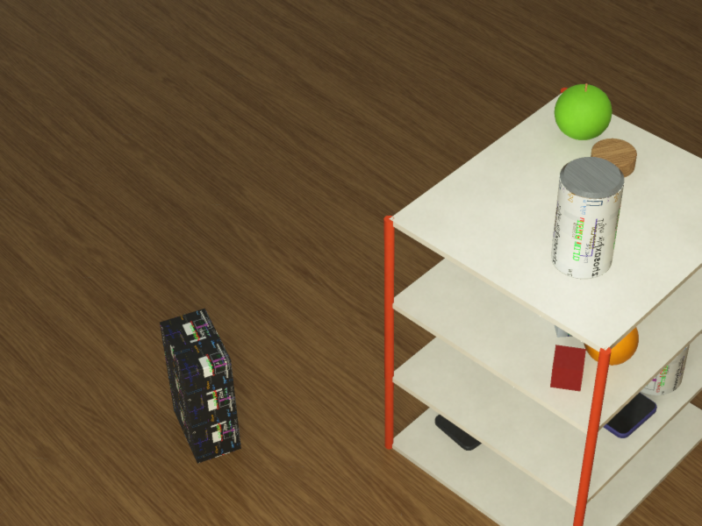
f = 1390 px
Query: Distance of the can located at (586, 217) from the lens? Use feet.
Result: Approx. 4.7 feet.
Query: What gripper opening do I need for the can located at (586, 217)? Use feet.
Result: Approx. 0.2 feet.
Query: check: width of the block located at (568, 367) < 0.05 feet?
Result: No.
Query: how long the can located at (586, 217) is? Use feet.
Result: Approx. 0.4 feet.
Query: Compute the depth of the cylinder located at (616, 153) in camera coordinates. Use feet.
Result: Approx. 5.3 feet.
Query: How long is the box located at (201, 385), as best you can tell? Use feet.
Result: Approx. 0.7 feet.
